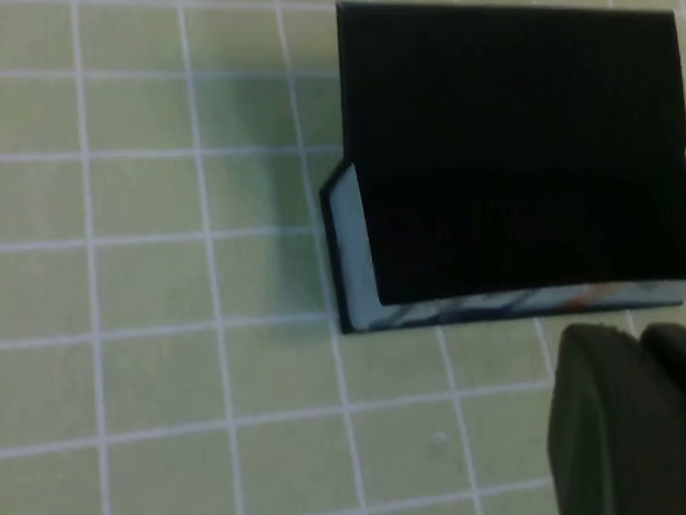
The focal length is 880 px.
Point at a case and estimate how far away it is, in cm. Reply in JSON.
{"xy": [516, 165], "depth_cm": 37.3}
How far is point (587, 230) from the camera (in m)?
0.372
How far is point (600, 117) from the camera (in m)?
0.391
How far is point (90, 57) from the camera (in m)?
0.387
